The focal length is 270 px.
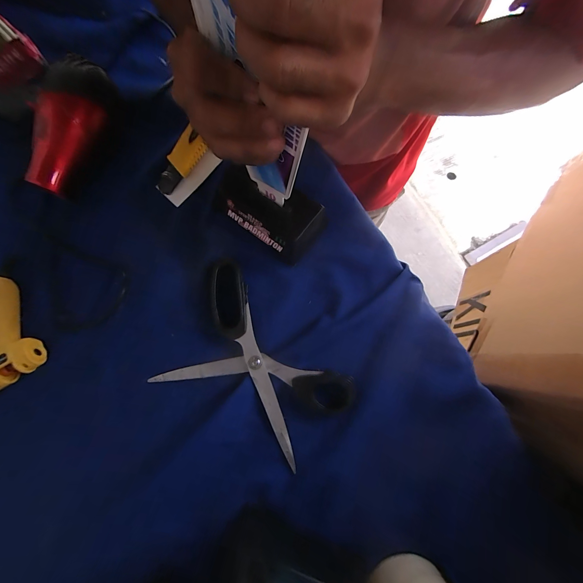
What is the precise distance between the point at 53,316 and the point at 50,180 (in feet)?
0.48

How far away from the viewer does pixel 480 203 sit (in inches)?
61.11

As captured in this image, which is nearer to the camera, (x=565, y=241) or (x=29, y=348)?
(x=29, y=348)

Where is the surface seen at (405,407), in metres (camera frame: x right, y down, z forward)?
(0.115, 0.118, 0.272)

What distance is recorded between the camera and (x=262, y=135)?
0.19 meters

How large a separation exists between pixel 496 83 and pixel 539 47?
0.03 m

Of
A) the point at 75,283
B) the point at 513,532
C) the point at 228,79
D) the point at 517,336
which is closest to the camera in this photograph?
the point at 228,79

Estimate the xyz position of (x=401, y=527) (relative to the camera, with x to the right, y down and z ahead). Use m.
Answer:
(0.103, 0.220, 0.251)

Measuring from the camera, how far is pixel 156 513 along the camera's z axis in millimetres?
249

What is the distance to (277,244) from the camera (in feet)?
0.97

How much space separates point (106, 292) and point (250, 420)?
0.21 metres

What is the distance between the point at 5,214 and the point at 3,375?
188 mm

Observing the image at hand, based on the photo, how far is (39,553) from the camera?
0.833 ft

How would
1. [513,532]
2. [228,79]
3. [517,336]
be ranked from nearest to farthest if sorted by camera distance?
[228,79]
[513,532]
[517,336]

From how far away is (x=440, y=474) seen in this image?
0.26 meters

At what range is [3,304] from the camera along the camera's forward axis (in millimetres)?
272

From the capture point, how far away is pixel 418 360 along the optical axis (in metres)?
0.29

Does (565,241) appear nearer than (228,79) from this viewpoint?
No

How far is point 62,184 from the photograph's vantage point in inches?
11.70

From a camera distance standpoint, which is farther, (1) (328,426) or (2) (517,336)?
(2) (517,336)

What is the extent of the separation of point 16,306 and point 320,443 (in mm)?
341

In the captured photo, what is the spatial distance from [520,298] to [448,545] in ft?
1.00

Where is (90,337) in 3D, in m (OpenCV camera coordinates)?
(-0.213, 0.049, 0.285)
